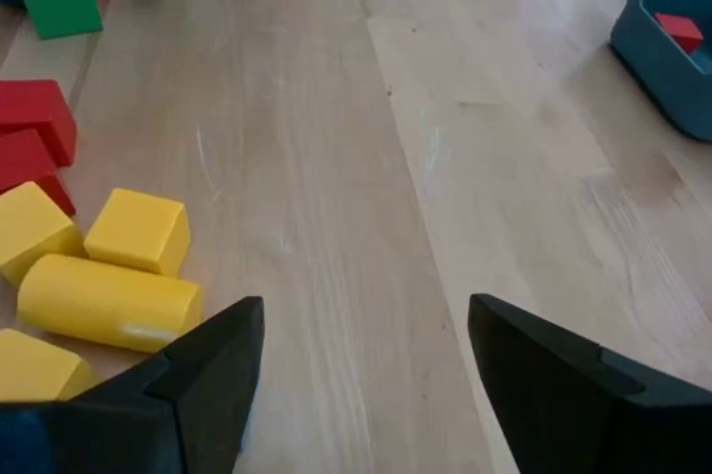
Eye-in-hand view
Input: A vertical partition drawn in the image halfway between the red cube at [24, 104] and the yellow cube at [139, 236] splits the picture in two. Which part holds the yellow cube at [139, 236]: left or right?
Options: right | left
Output: right
Input: Measured horizontally, which is nearer the left border of the photo: the yellow cube at [139, 236] or the red cube at [24, 104]?
Options: the red cube | the yellow cube
Output: the red cube
Input: With y measured upward from the image's bottom edge, which of the red cube at [24, 104] or the yellow cylinder at [98, 302] comes first when sorting by y ascending?
Options: the yellow cylinder | the red cube
Output: the yellow cylinder
